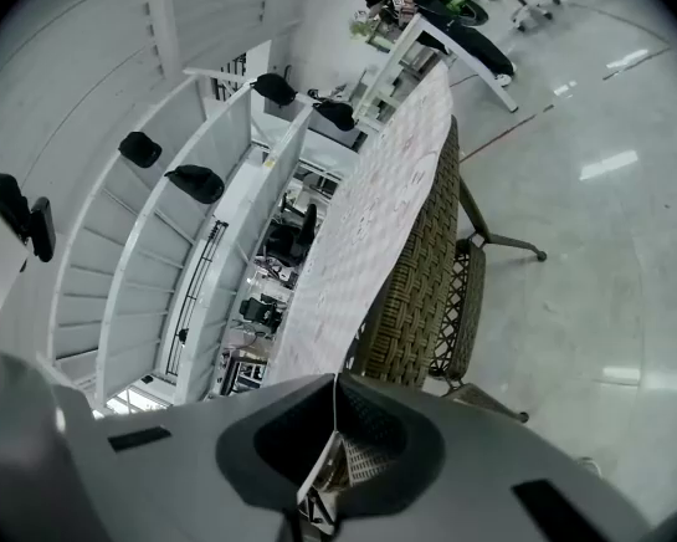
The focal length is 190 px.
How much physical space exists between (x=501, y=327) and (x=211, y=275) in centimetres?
110.1

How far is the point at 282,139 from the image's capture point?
82.6 centimetres

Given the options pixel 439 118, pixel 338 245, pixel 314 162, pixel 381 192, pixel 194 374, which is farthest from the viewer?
pixel 314 162

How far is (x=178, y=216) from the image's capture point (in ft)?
2.806

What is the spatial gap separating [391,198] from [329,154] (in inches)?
57.34

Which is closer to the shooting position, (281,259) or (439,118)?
(439,118)

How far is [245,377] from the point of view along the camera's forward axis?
312.5cm

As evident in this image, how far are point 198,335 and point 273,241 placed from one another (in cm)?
122.9

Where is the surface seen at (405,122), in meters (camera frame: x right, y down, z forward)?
(0.127, -0.288, 0.303)

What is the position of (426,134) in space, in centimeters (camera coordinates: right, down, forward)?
(11.2, -17.8, 20.3)

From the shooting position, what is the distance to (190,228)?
102.9cm

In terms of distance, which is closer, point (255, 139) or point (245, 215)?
point (245, 215)

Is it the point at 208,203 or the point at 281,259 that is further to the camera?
the point at 281,259

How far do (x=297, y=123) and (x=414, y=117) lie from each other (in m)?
0.867

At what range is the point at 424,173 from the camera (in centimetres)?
18.1

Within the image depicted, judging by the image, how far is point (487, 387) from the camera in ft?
1.576

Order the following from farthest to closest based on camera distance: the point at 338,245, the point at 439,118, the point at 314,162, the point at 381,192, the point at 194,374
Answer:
the point at 314,162 → the point at 194,374 → the point at 338,245 → the point at 381,192 → the point at 439,118

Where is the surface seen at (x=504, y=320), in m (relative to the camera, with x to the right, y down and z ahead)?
(0.606, 0.170, 0.537)

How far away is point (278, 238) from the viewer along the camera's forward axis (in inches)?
69.28

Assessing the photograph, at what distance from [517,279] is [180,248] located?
68.33 inches

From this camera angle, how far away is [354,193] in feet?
1.644

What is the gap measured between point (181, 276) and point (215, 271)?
74.0 cm

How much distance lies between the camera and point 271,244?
1700 millimetres
